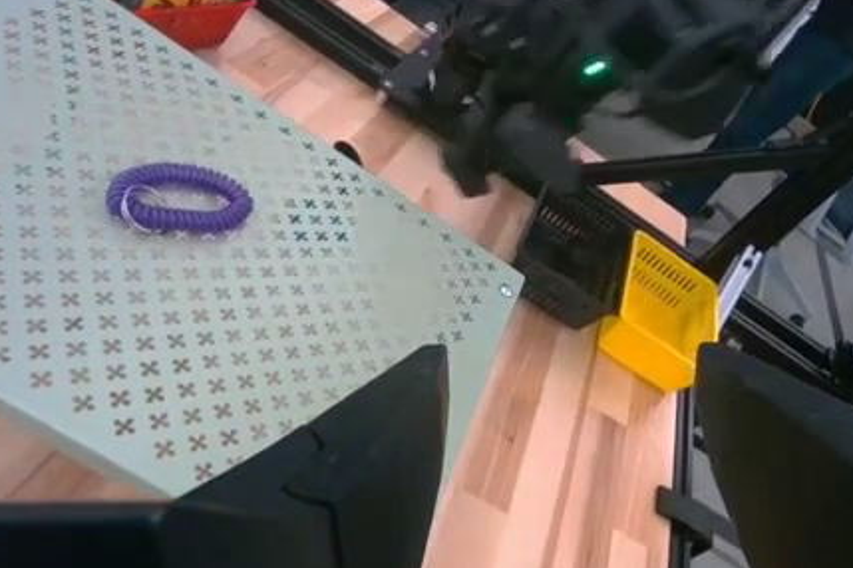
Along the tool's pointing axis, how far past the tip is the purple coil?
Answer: 0.173 m
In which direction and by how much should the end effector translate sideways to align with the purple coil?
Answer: left: 0.171 m
